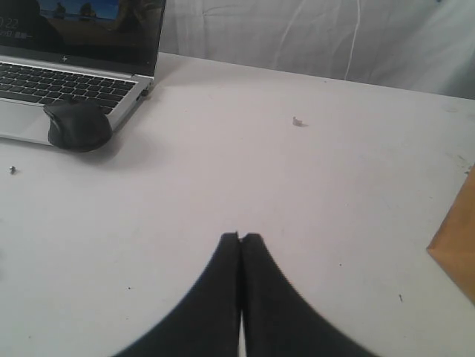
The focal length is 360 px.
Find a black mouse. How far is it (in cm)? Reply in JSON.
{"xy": [79, 126], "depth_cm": 40.9}
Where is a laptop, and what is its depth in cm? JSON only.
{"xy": [79, 50], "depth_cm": 57.7}
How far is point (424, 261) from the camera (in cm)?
35.1
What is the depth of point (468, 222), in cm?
31.5
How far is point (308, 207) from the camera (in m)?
0.394
